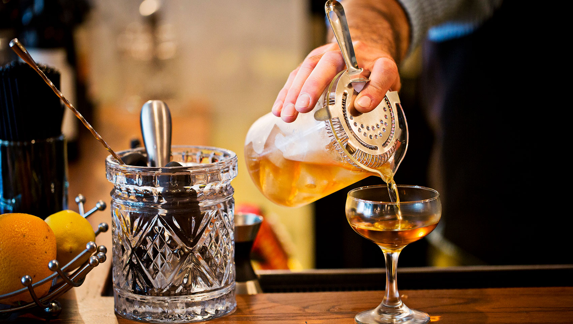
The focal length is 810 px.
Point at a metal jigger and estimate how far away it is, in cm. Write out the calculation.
Location: (244, 253)
Edges: (246, 213), (246, 294)
Size in the image = 294 - 213 = 81 px
Actual size ≈ 9.4 cm
Distance = focal length · actual size / size in the image = 810 · 9.4 / 81 = 94.0 cm
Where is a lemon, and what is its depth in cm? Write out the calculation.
Location: (70, 236)
Edges: (65, 210), (77, 267)
Size in the image = √((77 - 65)² + (267 - 210)²) = 58 px
Actual size ≈ 5.9 cm
Distance = focal length · actual size / size in the image = 810 · 5.9 / 58 = 82.4 cm
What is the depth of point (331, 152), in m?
0.803
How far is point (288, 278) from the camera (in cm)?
96.9
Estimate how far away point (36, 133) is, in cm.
91.3
